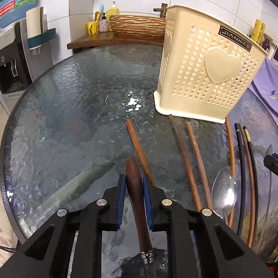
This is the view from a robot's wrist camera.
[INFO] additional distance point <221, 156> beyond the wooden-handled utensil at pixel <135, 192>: 5.3cm
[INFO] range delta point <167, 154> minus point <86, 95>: -5.6cm
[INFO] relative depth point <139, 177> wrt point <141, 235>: 2.7cm
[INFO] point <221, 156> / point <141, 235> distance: 14.8cm
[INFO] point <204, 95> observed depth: 16.3cm
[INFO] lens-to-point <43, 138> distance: 15.0cm
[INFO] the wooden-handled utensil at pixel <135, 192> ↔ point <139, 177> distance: 1.4cm
